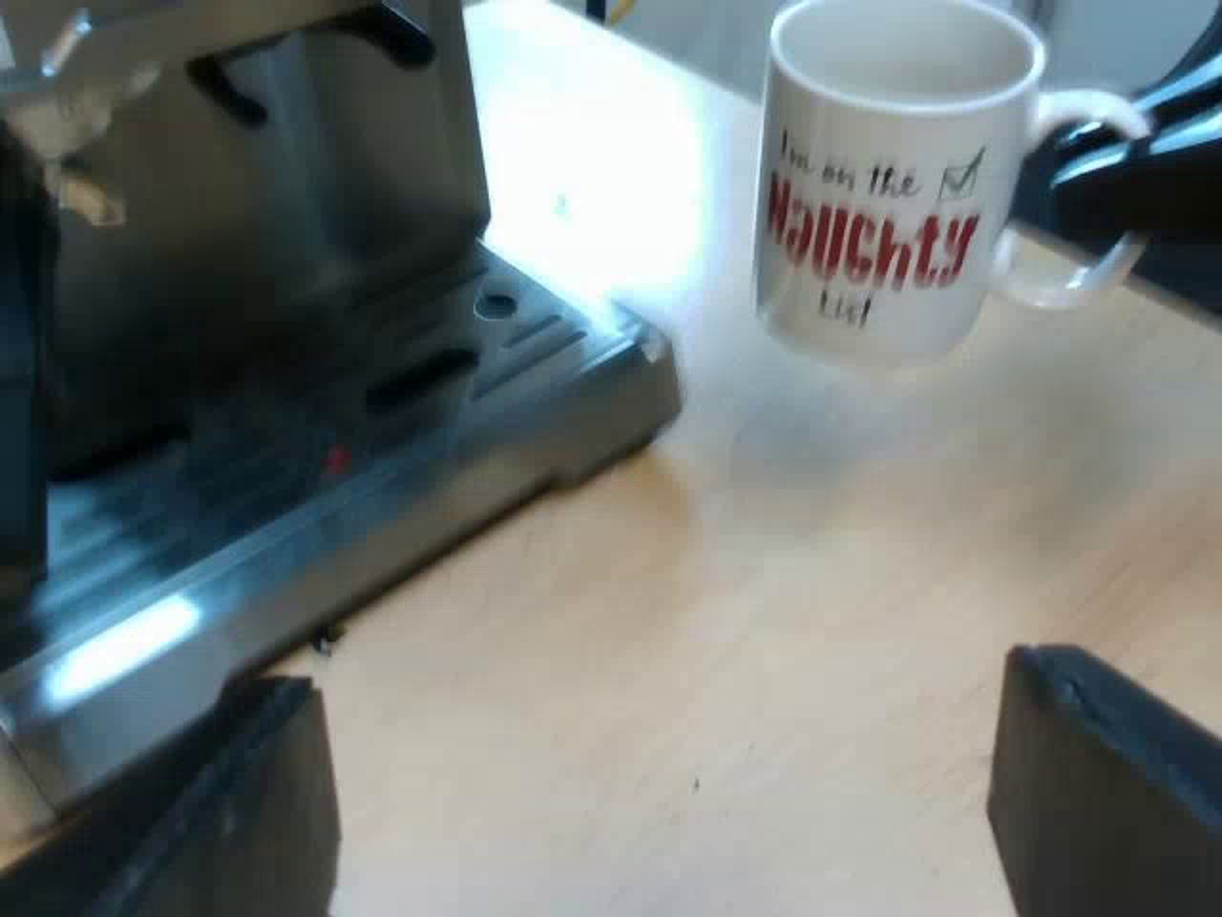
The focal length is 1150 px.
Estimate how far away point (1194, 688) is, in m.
0.453
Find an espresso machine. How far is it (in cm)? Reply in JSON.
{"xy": [281, 383], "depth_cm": 45.5}
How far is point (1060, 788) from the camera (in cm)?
10.4
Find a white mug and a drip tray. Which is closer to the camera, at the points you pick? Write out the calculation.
White mug: pixel (884, 209), depth ≈ 34.2 cm
Drip tray: pixel (231, 530), depth ≈ 39.7 cm
Comparison: 34.2 < 39.7
Closer: white mug
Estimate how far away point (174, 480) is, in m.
0.412
